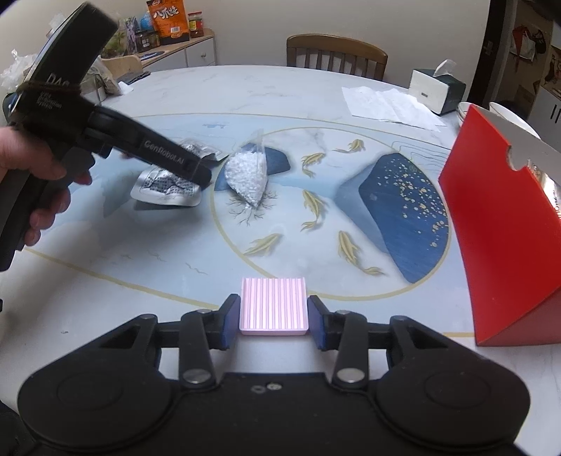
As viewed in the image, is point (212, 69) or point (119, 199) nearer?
point (119, 199)

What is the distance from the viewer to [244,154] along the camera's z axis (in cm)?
24.2

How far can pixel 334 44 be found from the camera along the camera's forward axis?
888 millimetres

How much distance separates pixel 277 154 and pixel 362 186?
0.334 feet

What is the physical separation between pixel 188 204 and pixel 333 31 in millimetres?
1160

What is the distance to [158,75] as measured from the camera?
1.817 ft

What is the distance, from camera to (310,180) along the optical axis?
25.9cm

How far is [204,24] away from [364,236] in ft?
4.325

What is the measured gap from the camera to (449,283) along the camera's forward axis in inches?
7.23

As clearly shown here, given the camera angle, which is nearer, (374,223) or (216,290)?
(216,290)

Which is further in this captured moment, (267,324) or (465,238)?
(465,238)

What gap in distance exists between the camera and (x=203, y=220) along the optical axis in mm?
223

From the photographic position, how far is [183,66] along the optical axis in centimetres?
80.4

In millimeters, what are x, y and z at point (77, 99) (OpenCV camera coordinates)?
(-116, -82, 104)

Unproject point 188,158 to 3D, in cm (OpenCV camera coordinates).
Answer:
(-5.7, -5.4, 16.2)

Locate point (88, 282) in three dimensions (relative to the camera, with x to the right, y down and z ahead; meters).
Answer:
(-0.158, 0.036, 0.180)

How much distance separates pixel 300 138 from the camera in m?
0.312

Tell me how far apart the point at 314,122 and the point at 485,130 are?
23.3cm

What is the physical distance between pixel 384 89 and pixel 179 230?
20.50 inches

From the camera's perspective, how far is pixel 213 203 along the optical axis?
237 mm

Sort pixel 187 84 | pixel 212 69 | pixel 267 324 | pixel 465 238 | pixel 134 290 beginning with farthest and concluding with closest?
pixel 212 69 → pixel 187 84 → pixel 465 238 → pixel 134 290 → pixel 267 324

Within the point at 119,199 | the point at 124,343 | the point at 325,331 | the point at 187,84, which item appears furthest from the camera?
the point at 187,84
